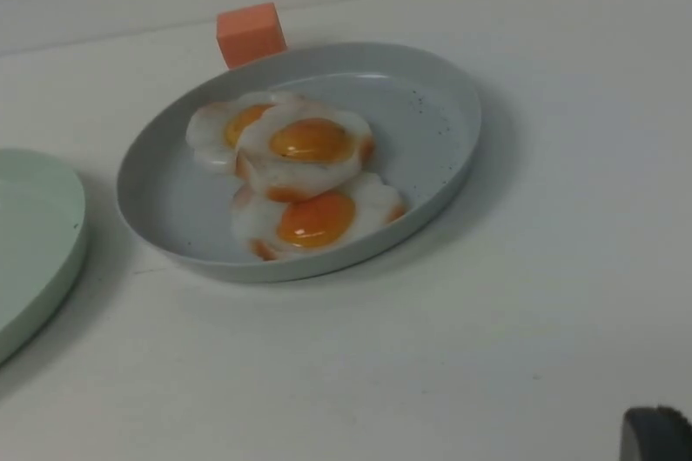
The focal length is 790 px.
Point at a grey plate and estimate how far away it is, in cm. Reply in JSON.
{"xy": [390, 82], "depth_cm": 45.6}
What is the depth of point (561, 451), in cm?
27.1
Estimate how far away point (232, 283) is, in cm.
36.1
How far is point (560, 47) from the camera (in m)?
0.46
